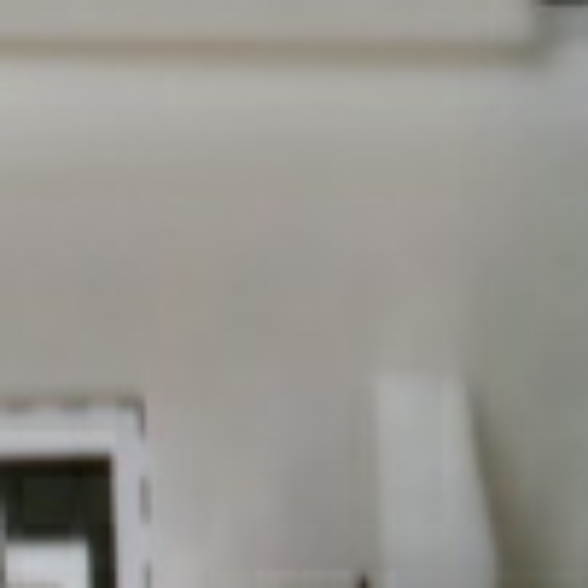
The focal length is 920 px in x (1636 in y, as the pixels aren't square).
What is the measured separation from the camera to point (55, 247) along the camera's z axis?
10.4 centimetres

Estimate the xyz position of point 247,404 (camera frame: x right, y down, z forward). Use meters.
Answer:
(-0.005, 0.007, 0.106)

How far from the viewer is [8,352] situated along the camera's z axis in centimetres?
10.7

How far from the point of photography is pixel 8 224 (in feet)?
0.34

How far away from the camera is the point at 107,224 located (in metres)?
0.10

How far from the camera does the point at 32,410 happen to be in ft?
0.35

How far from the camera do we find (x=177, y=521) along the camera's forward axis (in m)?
0.11

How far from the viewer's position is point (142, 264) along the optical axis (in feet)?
0.34

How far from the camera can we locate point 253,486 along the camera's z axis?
10.8 centimetres

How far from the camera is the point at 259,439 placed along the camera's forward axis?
0.11 metres
